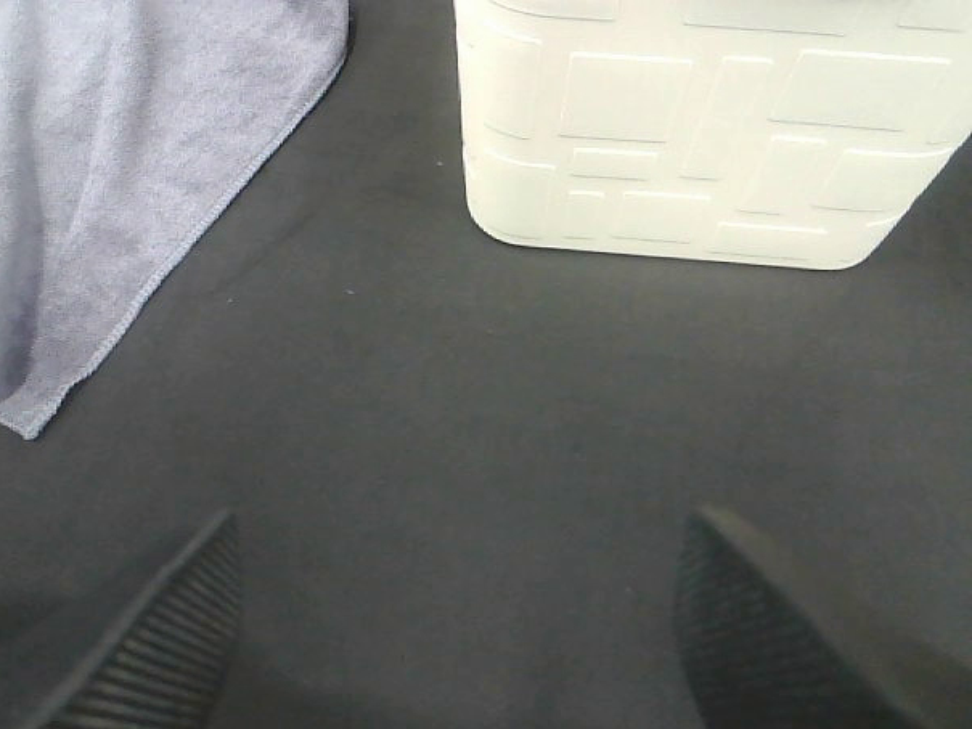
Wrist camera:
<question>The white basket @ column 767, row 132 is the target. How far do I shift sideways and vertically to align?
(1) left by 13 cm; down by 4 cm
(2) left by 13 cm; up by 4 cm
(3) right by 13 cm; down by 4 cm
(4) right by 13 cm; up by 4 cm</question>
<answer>(4)</answer>
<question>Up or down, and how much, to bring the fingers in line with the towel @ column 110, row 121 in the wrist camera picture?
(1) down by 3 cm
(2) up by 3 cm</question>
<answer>(2)</answer>
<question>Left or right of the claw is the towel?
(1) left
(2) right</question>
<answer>(1)</answer>
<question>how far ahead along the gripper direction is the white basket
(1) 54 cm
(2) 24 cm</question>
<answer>(2)</answer>
